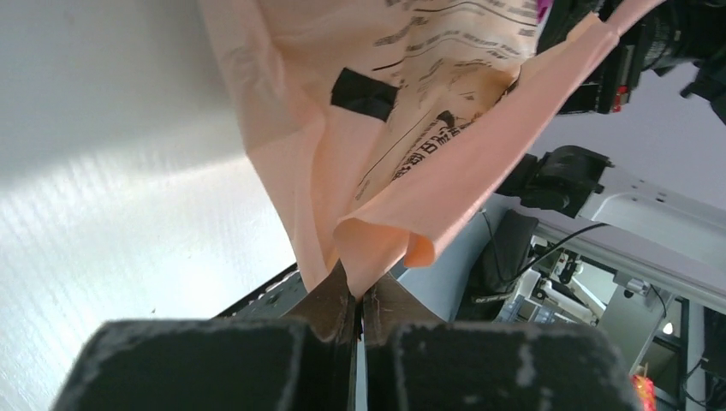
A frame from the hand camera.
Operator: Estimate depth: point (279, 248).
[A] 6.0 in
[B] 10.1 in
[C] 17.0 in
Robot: B
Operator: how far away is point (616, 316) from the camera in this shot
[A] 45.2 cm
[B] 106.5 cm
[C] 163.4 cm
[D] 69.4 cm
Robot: B
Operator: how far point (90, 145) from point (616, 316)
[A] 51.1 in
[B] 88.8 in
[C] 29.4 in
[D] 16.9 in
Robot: A
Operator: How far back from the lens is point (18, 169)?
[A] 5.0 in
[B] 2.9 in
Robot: A
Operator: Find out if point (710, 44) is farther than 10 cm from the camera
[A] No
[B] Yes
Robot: B
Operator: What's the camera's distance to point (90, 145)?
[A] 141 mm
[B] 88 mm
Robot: A
